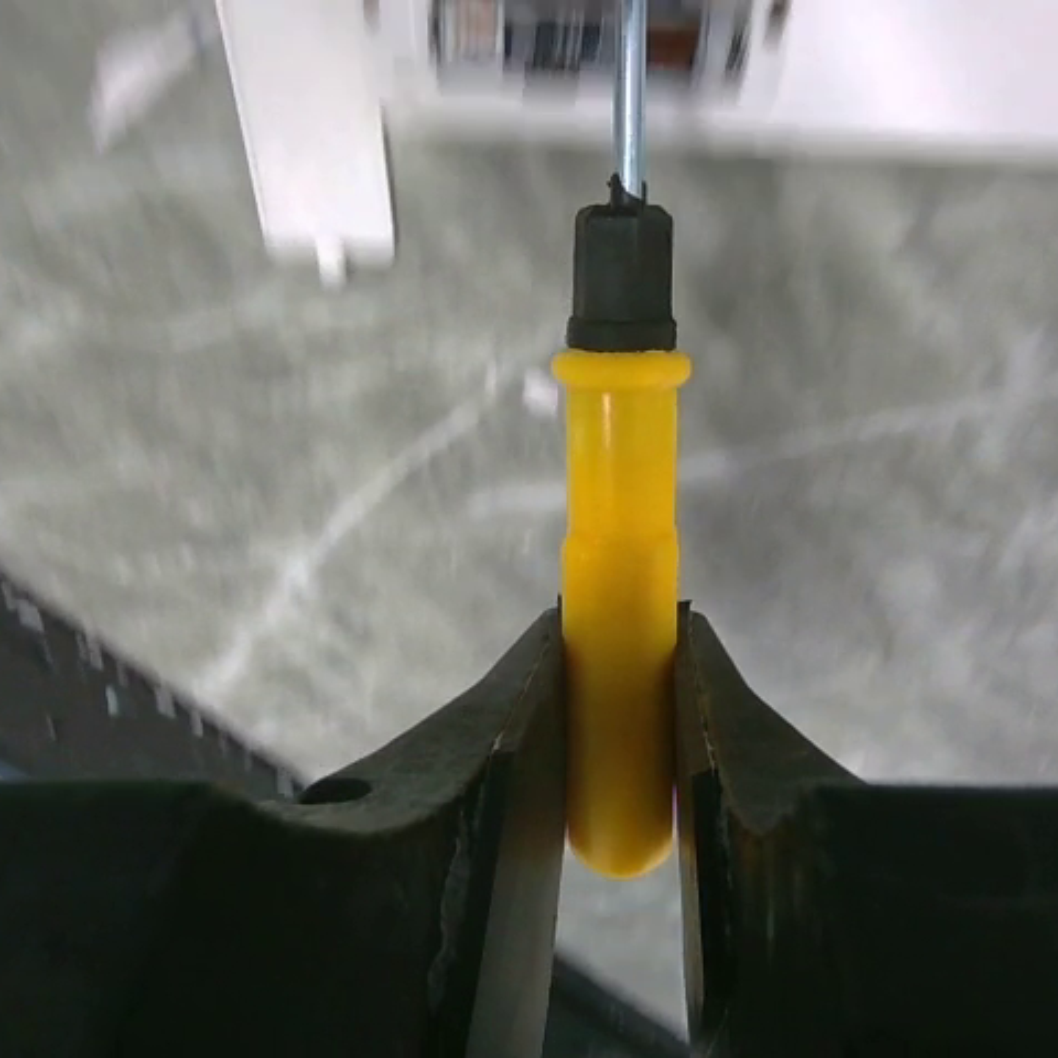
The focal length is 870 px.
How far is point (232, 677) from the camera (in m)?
0.225
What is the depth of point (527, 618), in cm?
21.5
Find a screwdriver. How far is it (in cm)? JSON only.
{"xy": [620, 373], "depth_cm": 11.4}
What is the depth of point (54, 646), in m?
0.216
